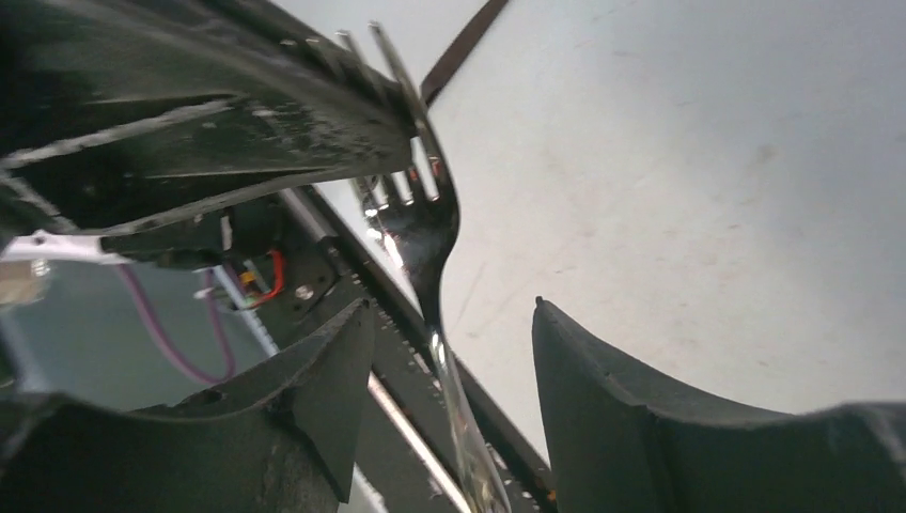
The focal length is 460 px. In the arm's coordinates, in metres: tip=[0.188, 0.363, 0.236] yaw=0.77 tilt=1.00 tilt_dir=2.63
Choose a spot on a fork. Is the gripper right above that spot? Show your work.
Fork: at (414, 223)
Spot straight below the gripper: (451, 308)
Offset right in the image ≈ -0.003 m
Offset up in the image ≈ 0.025 m
Image right, in the arm's axes = (cos(yaw), sin(yaw)) = (cos(0.77), sin(0.77)) = (0.718, 0.696)
Image up, in the arm's axes = (-sin(yaw), cos(yaw)) = (-0.696, 0.718)
Move = offset right × image right + offset up × image up = -0.003 × (0.718, 0.696) + 0.025 × (-0.696, 0.718) = (-0.020, 0.016) m
Target = tip + move = (0.188, 0.363) + (-0.020, 0.016) = (0.168, 0.379) m
Distance to move = √((-0.020)² + 0.016²) = 0.026 m
Lined up (within 0.02 m)? 0.026 ≥ 0.02, so no
